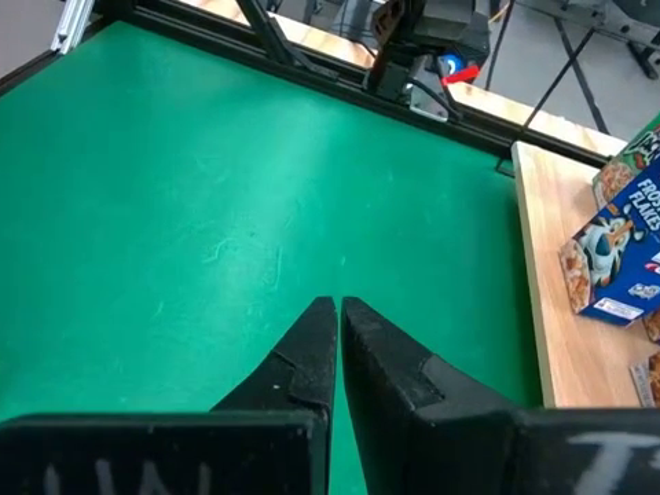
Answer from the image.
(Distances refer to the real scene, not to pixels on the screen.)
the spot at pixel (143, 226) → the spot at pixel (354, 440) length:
231 mm
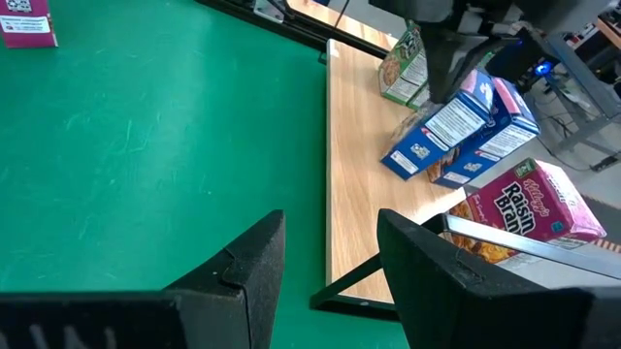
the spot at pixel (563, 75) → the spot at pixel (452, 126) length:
3621 mm
